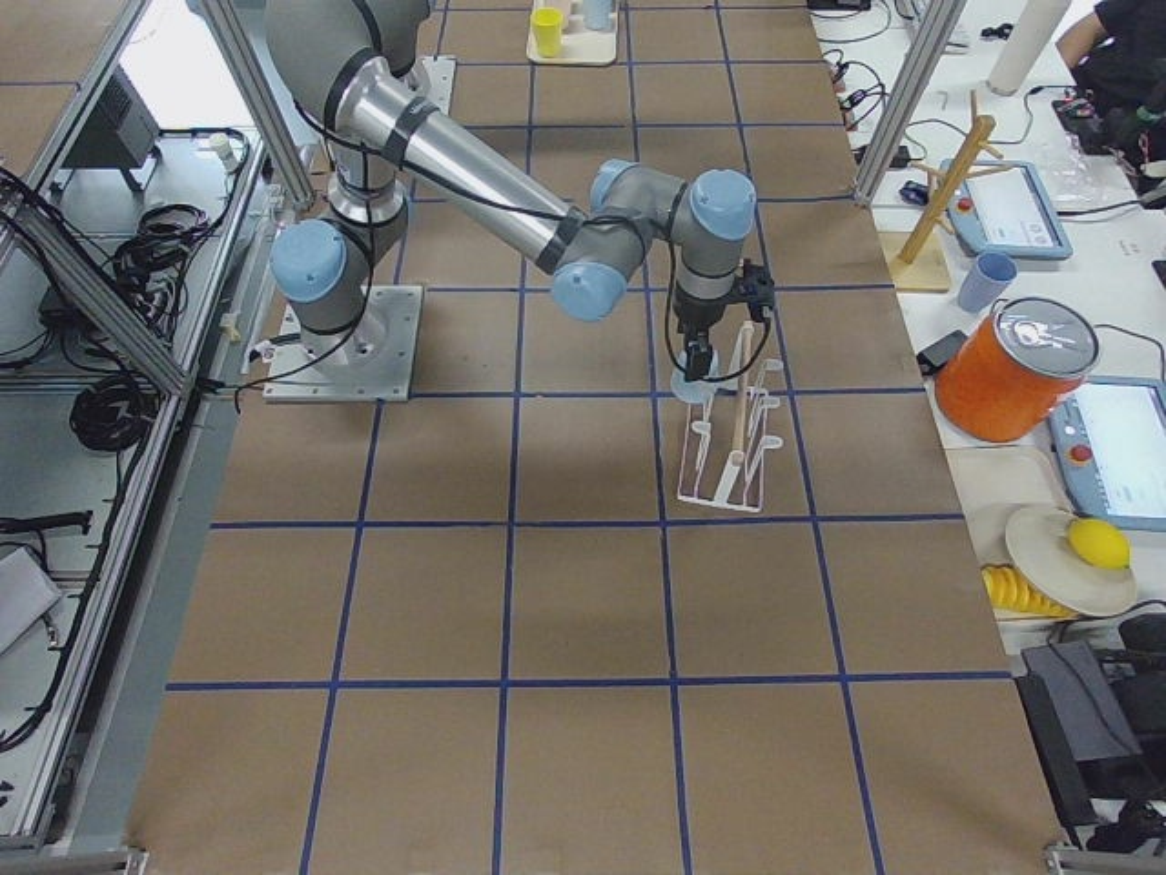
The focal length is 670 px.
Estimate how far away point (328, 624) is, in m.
0.984
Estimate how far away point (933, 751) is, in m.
0.896
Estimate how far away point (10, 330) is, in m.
2.064
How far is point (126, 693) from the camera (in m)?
1.696
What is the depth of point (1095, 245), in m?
1.450
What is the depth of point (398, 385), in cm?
118.2
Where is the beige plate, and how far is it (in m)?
(1043, 553), 1.071 m
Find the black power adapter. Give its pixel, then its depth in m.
(926, 361), 1.261 m
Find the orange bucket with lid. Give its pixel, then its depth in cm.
(1002, 372), 107.8 cm
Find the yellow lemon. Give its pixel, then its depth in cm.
(1104, 545), 103.4 cm
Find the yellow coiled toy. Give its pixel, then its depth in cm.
(1006, 589), 104.1 cm
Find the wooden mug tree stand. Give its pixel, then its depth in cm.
(920, 248), 141.9 cm
